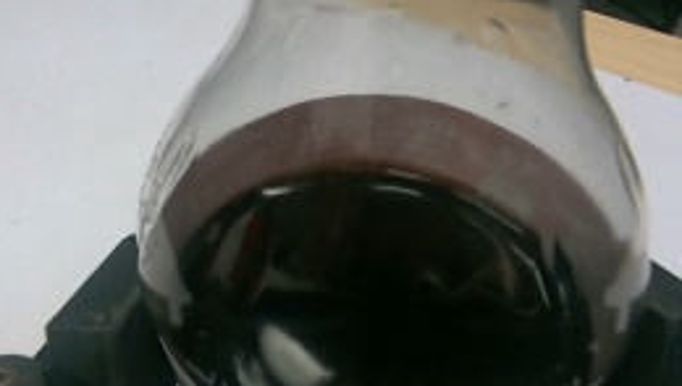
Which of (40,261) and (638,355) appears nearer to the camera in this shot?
(638,355)

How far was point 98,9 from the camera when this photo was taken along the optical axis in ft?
1.043

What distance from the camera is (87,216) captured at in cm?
20.6

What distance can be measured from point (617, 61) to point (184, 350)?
0.312 meters

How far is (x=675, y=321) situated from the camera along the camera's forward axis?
0.070m

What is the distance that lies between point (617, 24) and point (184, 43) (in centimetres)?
24.8

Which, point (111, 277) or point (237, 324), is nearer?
point (237, 324)

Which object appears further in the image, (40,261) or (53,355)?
(40,261)

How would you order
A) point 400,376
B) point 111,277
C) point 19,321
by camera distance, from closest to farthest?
point 400,376 → point 111,277 → point 19,321

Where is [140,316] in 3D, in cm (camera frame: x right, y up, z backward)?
(-2.6, -1.6, -7.3)

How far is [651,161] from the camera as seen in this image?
233 millimetres

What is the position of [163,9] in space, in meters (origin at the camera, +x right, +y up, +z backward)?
(-0.099, 0.102, -0.319)

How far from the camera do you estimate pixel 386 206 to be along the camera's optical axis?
0.186 ft

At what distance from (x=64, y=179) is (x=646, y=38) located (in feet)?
1.031

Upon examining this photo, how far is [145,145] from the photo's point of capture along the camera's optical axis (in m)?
0.235

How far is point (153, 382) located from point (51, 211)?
6.18 inches

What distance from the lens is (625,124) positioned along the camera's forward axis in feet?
0.813

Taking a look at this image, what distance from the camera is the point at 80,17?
0.311m

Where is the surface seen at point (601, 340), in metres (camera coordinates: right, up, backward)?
(0.029, -0.017, -0.064)

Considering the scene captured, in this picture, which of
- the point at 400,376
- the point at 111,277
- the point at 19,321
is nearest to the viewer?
the point at 400,376

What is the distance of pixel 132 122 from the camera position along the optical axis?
0.806 ft

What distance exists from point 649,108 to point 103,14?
0.279 metres
